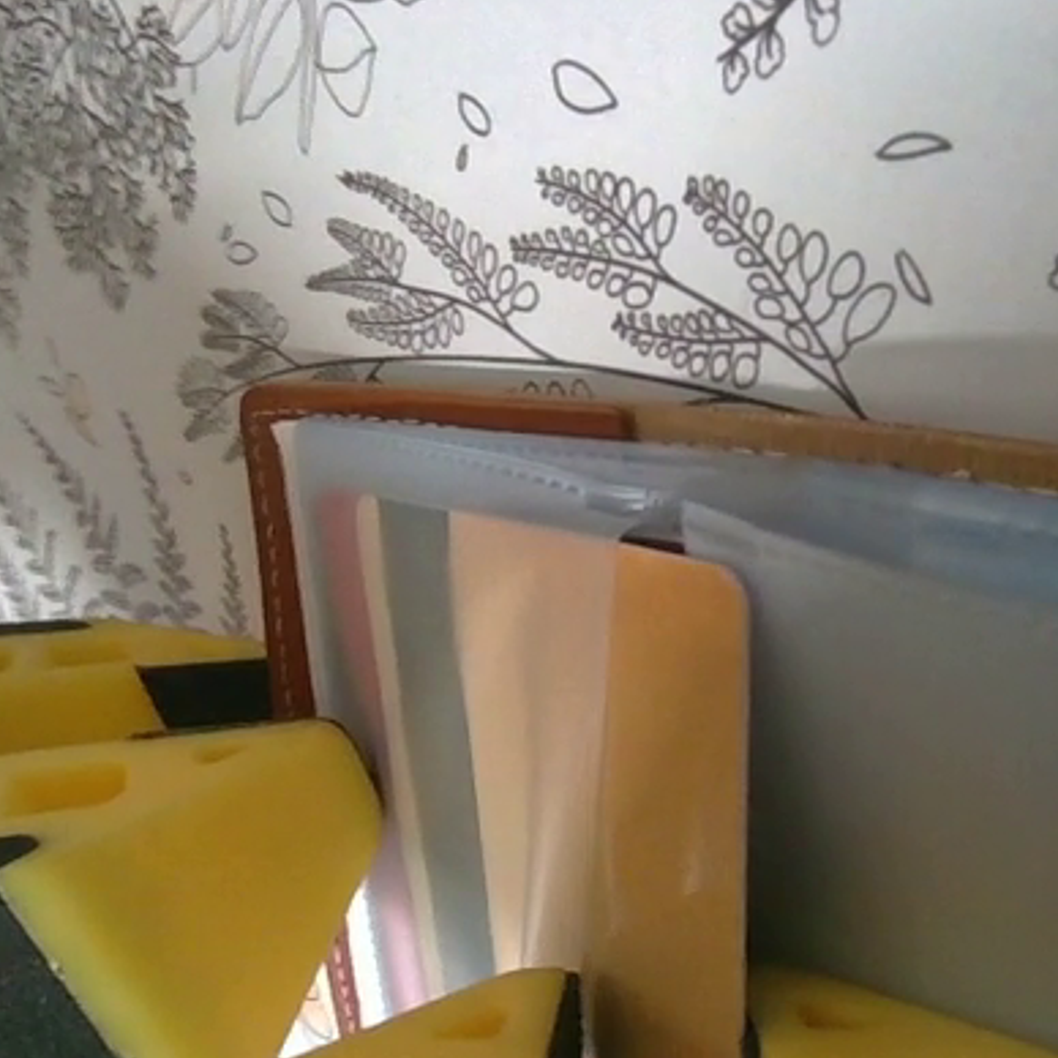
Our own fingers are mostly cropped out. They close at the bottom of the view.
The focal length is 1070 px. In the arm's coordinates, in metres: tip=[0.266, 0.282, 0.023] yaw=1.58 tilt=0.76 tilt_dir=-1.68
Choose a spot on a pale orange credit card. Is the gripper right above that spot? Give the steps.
Pale orange credit card: pixel (674, 773)
Spot straight below the gripper: (654, 1013)
Offset right in the image: about 0.005 m
Offset up in the image: about 0.028 m
Image right, in the arm's axes = (cos(yaw), sin(yaw)) = (cos(1.58), sin(1.58)) = (-0.009, 1.000)
Image up, in the arm's axes = (-sin(yaw), cos(yaw)) = (-1.000, -0.009)
Move = offset right * image right + offset up * image up = 0.005 * (-0.009, 1.000) + 0.028 * (-1.000, -0.009) = (-0.028, 0.005) m
New position = tip + move = (0.266, 0.282) + (-0.028, 0.005) = (0.238, 0.287) m
Distance to move = sqrt((-0.028)^2 + 0.005^2) = 0.028 m
Lined up (within 0.02 m)? 0.028 >= 0.02, so no
